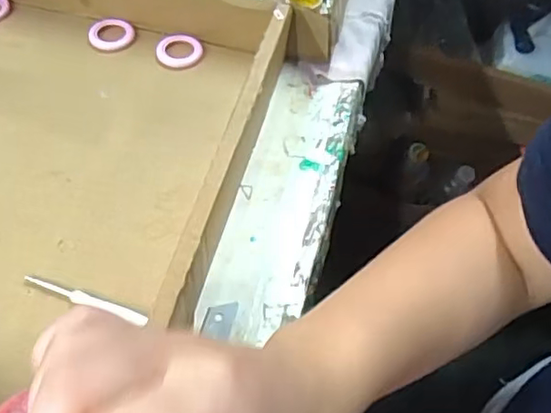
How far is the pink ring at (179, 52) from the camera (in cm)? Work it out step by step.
Opposite edges: (155, 52), (203, 52)
Physical size ≈ 4.0 cm
Apparent size = 203 − 155 = 48 px
Focal length ≈ 590 px
Depth = focal length × physical size ÷ apparent size = 590 × 4.0 ÷ 48 = 49.2 cm
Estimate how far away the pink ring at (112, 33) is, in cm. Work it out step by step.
Opposite edges: (87, 35), (135, 35)
Physical size ≈ 4.0 cm
Apparent size = 135 − 87 = 48 px
Depth = focal length × physical size ÷ apparent size = 590 × 4.0 ÷ 48 = 49.2 cm
